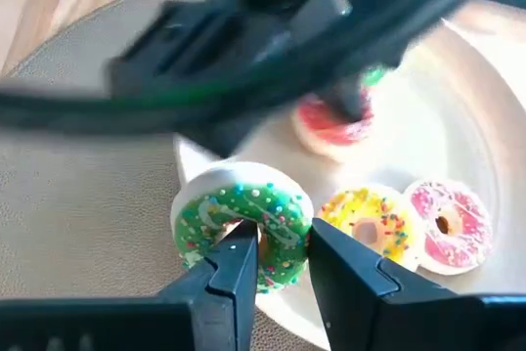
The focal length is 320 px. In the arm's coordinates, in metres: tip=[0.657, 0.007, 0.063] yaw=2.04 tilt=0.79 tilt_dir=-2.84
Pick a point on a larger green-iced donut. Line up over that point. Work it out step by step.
Larger green-iced donut: at (266, 209)
Where the gripper would land: (286, 230)
Offset right in the image ≈ -0.009 m
Offset up in the image ≈ 0.001 m
Image right, in the arm's axes = (cos(yaw), sin(yaw)) = (cos(2.04), sin(2.04)) = (-0.452, 0.892)
Image up, in the arm's axes = (-sin(yaw), cos(yaw)) = (-0.892, -0.452)
Move = offset right * image right + offset up * image up = -0.009 * (-0.452, 0.892) + 0.001 * (-0.892, -0.452) = (0.003, -0.008) m
Goal = tip + move = (0.657, 0.007) + (0.003, -0.008) = (0.660, -0.001) m
Length of the move = sqrt(0.003^2 + (-0.008)^2) = 0.009 m
Lined up already (within 0.02 m)? 0.009 < 0.02, so yes
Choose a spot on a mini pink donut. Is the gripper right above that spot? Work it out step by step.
Mini pink donut: at (447, 224)
Where the gripper would land: (286, 230)
Offset right in the image ≈ 0.096 m
Offset up in the image ≈ 0.016 m
Image right, in the arm's axes = (cos(yaw), sin(yaw)) = (cos(2.04), sin(2.04)) = (-0.452, 0.892)
Image up, in the arm's axes = (-sin(yaw), cos(yaw)) = (-0.892, -0.452)
Move = offset right * image right + offset up * image up = 0.096 * (-0.452, 0.892) + 0.016 * (-0.892, -0.452) = (-0.058, 0.078) m
Goal = tip + move = (0.657, 0.007) + (-0.058, 0.078) = (0.599, 0.085) m
Length of the move = sqrt((-0.058)^2 + 0.078^2) = 0.097 m
Lined up (within 0.02 m)? 0.097 >= 0.02, so no
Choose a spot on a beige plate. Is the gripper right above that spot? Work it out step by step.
Beige plate: at (486, 126)
Where the gripper would land: (286, 230)
Offset right in the image ≈ 0.137 m
Offset up in the image ≈ 0.078 m
Image right, in the arm's axes = (cos(yaw), sin(yaw)) = (cos(2.04), sin(2.04)) = (-0.452, 0.892)
Image up, in the arm's axes = (-sin(yaw), cos(yaw)) = (-0.892, -0.452)
Move = offset right * image right + offset up * image up = 0.137 * (-0.452, 0.892) + 0.078 * (-0.892, -0.452) = (-0.132, 0.087) m
Goal = tip + move = (0.657, 0.007) + (-0.132, 0.087) = (0.525, 0.094) m
Length of the move = sqrt((-0.132)^2 + 0.087^2) = 0.158 m
Lined up (within 0.02 m)? 0.158 >= 0.02, so no
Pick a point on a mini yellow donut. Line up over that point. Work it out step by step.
Mini yellow donut: at (363, 226)
Where the gripper would land: (286, 230)
Offset right in the image ≈ 0.047 m
Offset up in the image ≈ 0.012 m
Image right, in the arm's axes = (cos(yaw), sin(yaw)) = (cos(2.04), sin(2.04)) = (-0.452, 0.892)
Image up, in the arm's axes = (-sin(yaw), cos(yaw)) = (-0.892, -0.452)
Move = offset right * image right + offset up * image up = 0.047 * (-0.452, 0.892) + 0.012 * (-0.892, -0.452) = (-0.032, 0.037) m
Goal = tip + move = (0.657, 0.007) + (-0.032, 0.037) = (0.625, 0.044) m
Length of the move = sqrt((-0.032)^2 + 0.037^2) = 0.049 m
Lined up already (within 0.02 m)? 0.049 >= 0.02, so no
